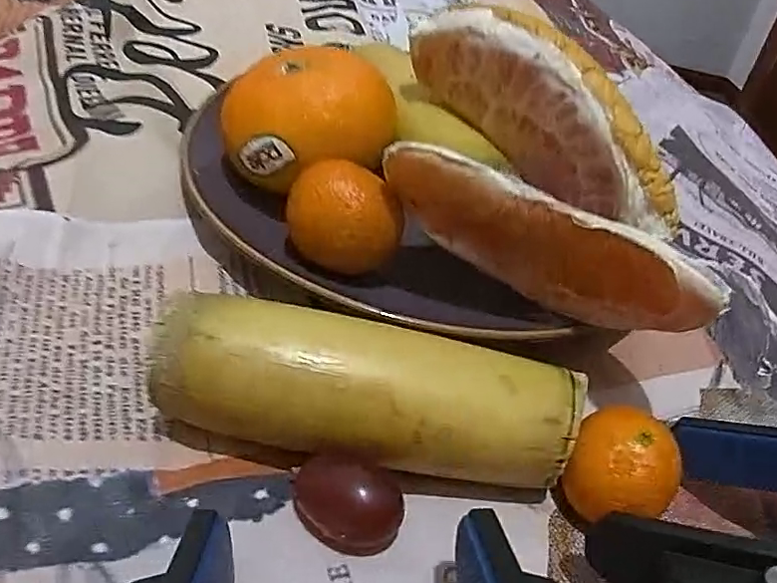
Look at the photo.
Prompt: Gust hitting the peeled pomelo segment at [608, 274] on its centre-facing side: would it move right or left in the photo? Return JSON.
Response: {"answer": "right"}

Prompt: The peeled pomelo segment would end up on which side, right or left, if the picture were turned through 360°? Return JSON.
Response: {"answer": "right"}

